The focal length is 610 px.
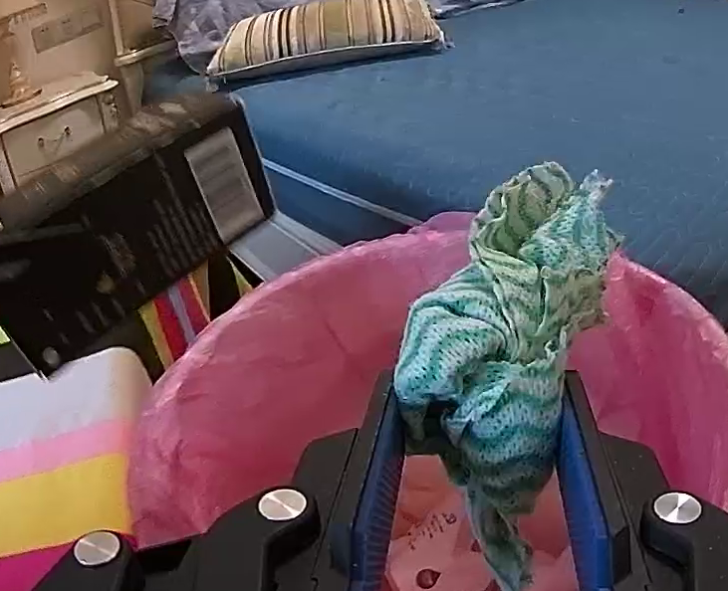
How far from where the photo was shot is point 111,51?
1.91 metres

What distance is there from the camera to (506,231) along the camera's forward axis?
0.412 ft

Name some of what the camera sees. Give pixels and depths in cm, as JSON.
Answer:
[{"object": "blue bed", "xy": [621, 102], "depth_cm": 84.6}, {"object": "crumpled green-and-white cloth", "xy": [512, 321], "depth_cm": 10.9}, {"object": "box", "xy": [153, 202], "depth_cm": 14.6}, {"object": "bin", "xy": [233, 381], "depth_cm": 26.4}]

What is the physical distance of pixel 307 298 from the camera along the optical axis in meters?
0.30

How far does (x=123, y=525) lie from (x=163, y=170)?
0.15 m

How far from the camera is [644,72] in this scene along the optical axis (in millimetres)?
972

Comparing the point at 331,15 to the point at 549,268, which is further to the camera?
the point at 331,15

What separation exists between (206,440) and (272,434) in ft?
0.16

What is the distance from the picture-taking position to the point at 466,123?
33.98 inches

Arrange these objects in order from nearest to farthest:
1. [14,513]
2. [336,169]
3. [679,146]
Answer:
1. [14,513]
2. [679,146]
3. [336,169]

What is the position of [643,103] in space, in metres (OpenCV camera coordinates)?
(0.421, -0.291, 0.831)

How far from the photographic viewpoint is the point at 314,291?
0.987 feet

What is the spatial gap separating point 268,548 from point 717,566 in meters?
0.06

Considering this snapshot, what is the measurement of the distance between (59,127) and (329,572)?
1841 mm

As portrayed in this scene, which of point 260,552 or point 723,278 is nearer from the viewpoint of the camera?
point 260,552

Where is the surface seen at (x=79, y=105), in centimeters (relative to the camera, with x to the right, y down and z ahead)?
(-86.1, -52.7, 161.2)

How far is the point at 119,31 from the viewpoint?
184.2 cm

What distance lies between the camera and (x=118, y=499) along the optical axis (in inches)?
9.09
